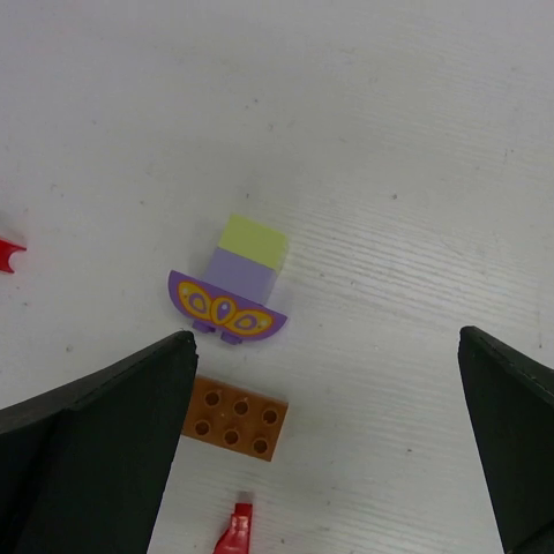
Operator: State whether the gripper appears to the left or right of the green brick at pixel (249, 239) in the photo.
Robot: Right
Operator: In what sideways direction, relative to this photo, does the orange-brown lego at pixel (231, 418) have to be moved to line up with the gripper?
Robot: Right
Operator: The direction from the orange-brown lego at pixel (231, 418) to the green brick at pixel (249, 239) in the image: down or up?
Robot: Up
